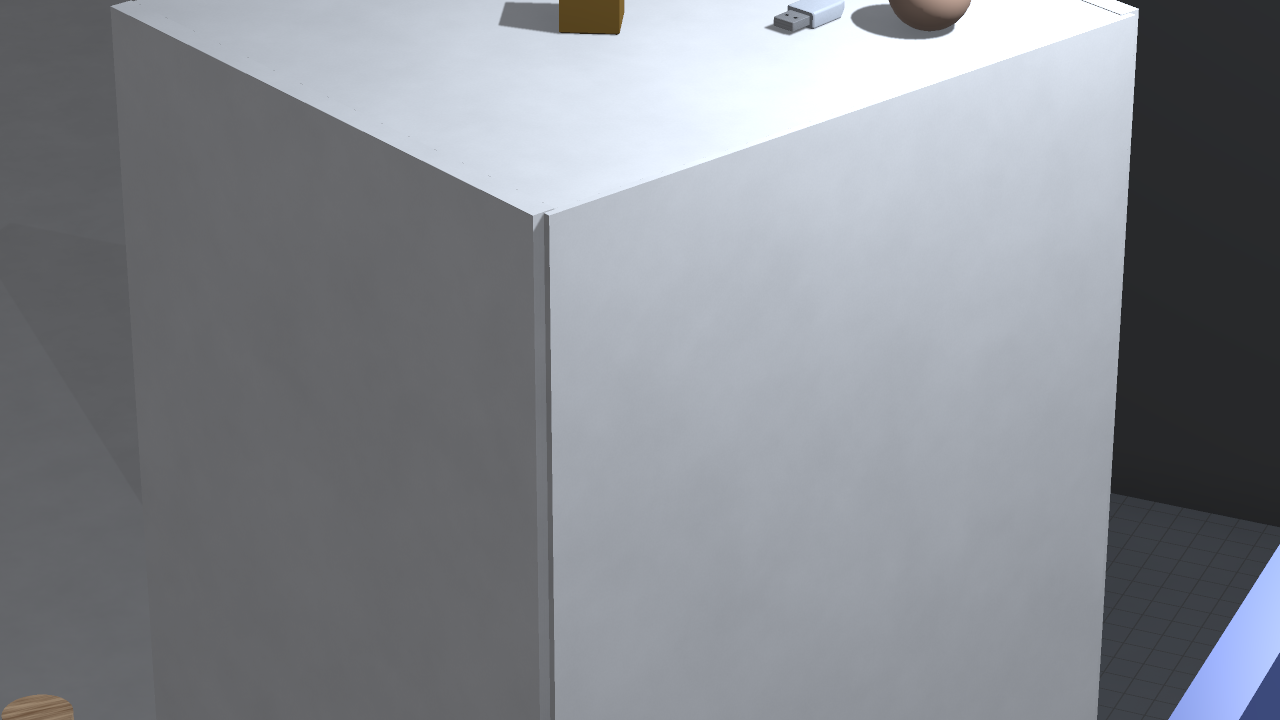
how far away is point (x=499, y=65) from the camera in this shot
[1] 1.8 meters
[2] 3.7 meters
[3] 2.6 meters
[1] 1.8 meters
Give me the depth of point (x=19, y=278).
[1] 4.6 meters
[2] 9.8 meters
[1] 4.6 meters
What's the range from the camera to the plug at (x=809, y=14)?
[1] 3.1 meters
[2] 1.8 meters
[2] 1.8 meters
